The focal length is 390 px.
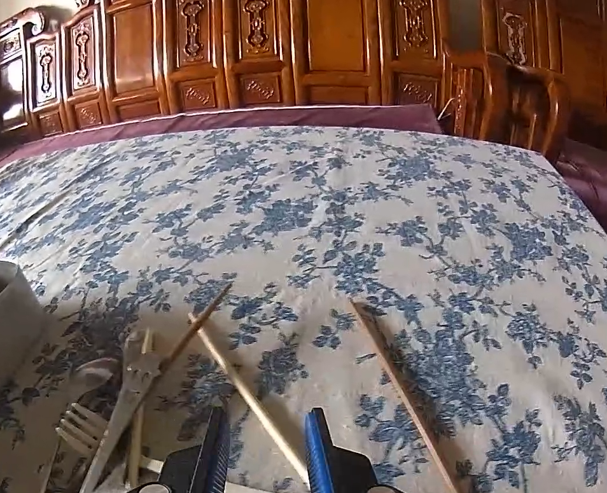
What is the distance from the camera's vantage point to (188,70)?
3.958ft

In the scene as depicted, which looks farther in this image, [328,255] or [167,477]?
[328,255]

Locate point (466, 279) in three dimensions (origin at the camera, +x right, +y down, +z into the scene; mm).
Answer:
(125, 21, 283)

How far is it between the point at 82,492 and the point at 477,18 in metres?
1.377

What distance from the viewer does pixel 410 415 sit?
0.189 m

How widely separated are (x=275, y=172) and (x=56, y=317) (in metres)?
0.284

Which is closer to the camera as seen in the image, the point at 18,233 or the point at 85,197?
the point at 18,233

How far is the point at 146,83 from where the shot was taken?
4.091 feet

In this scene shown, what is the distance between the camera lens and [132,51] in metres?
1.212

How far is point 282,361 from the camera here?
0.738ft

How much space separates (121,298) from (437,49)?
1145mm

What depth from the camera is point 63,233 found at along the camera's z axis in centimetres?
38.2

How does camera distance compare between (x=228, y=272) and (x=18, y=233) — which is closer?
(x=228, y=272)

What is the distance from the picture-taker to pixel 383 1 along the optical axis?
3.343 ft

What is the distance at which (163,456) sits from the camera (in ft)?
0.563

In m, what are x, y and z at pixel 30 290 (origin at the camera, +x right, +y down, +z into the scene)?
(-0.206, 0.024, 0.245)

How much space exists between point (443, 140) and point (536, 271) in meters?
0.311
